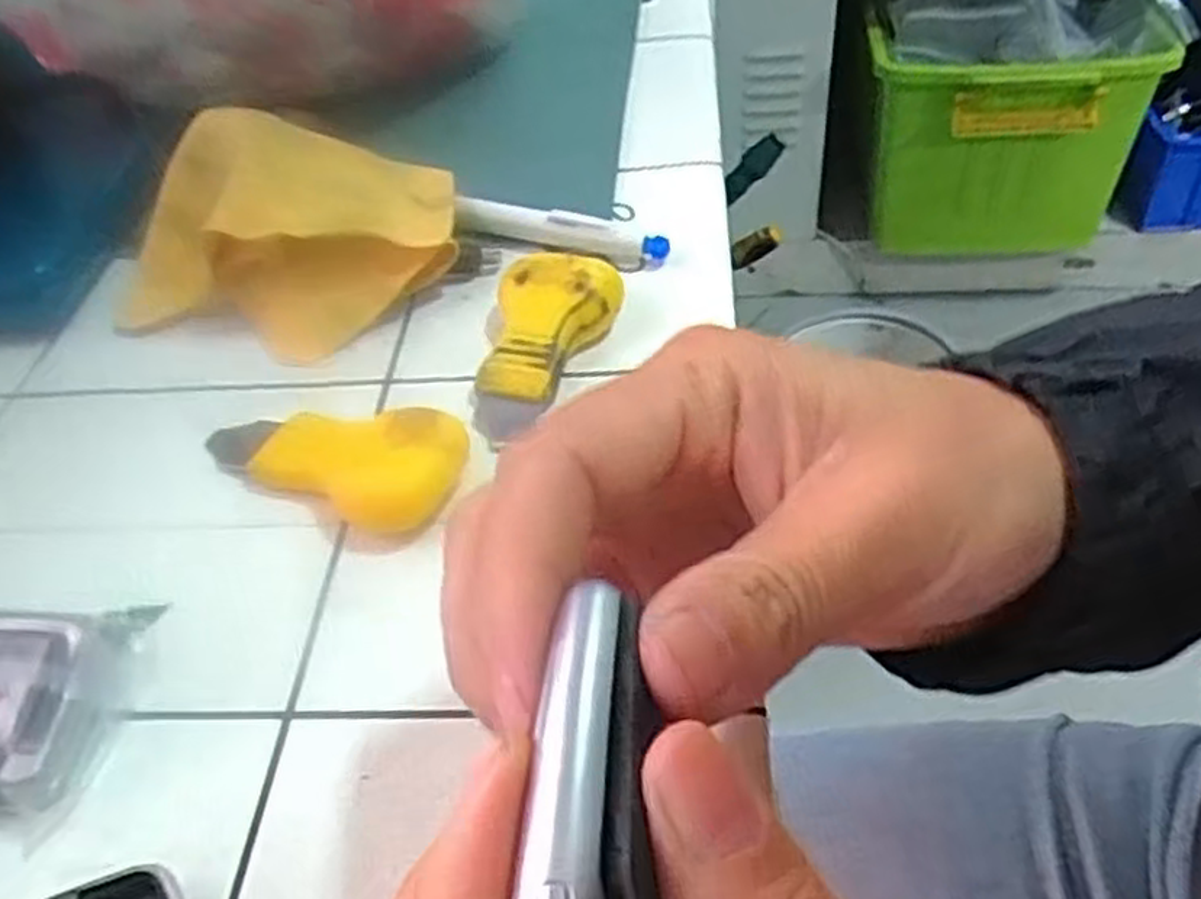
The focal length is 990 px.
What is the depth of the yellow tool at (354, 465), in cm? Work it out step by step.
Edges: (208, 452), (469, 439)
Actual size parallel to the image plane: about 7.0 cm
Apparent size = sqrt((469 - 208)^2 + (452 - 439)^2) = 261 px
Depth = focal length * actual size / apparent size = 990 * 7.0 / 261 = 26.6 cm
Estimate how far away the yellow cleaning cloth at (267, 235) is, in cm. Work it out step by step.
Edges: (166, 165), (455, 259)
Actual size parallel to the image plane: about 9.9 cm
Apparent size = sqrt((455 - 166)^2 + (259 - 165)^2) = 304 px
Depth = focal length * actual size / apparent size = 990 * 9.9 / 304 = 32.2 cm
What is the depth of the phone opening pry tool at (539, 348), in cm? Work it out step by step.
Edges: (606, 262), (475, 427)
Actual size parallel to the image plane: about 6.3 cm
Apparent size = sqrt((606 - 475)^2 + (427 - 262)^2) = 211 px
Depth = focal length * actual size / apparent size = 990 * 6.3 / 211 = 29.6 cm
